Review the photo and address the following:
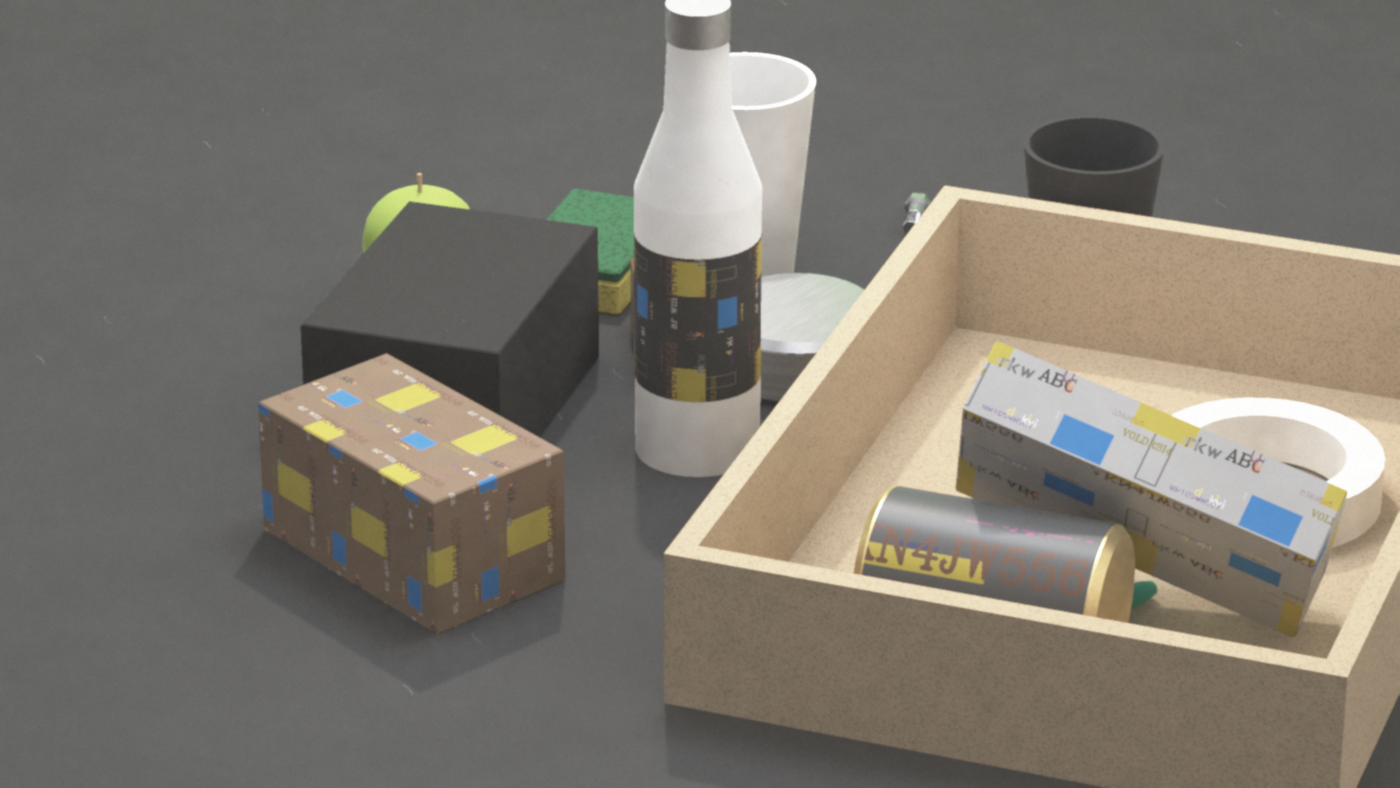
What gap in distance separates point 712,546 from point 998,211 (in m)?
0.36

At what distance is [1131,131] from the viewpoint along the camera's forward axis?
241.9cm

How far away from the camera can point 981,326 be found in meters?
2.40

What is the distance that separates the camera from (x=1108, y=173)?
93.09 inches

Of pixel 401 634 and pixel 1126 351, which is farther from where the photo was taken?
pixel 1126 351

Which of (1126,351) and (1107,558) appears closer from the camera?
(1107,558)

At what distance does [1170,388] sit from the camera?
92.55 inches

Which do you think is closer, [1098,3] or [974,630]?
[974,630]

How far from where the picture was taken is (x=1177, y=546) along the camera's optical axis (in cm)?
210.7

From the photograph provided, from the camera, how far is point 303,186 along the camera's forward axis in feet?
8.42

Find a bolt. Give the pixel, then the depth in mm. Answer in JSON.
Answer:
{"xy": [915, 209], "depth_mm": 2517}

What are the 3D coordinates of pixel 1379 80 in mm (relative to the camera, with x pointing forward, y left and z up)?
(2693, -383, 177)

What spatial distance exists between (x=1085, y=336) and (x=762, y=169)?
182mm

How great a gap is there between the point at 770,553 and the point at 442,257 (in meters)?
0.26

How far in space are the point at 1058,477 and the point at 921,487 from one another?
0.17 meters

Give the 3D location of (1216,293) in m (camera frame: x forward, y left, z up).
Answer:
(2.350, -0.254, 0.049)

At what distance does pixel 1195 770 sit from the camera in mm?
2010

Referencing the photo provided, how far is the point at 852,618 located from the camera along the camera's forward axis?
2037 millimetres
